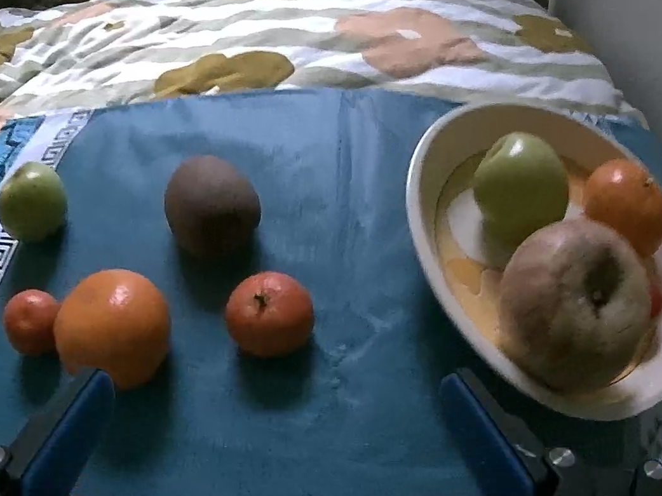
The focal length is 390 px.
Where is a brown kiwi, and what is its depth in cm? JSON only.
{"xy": [211, 204], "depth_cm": 18.6}
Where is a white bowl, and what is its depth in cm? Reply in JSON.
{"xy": [425, 222], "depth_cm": 17.6}
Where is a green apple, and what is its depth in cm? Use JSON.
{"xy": [521, 187], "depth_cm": 15.6}
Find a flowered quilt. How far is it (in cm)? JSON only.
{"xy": [273, 25], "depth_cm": 68.5}
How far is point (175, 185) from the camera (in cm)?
20.0
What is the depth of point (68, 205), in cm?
24.9
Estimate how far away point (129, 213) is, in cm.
23.6
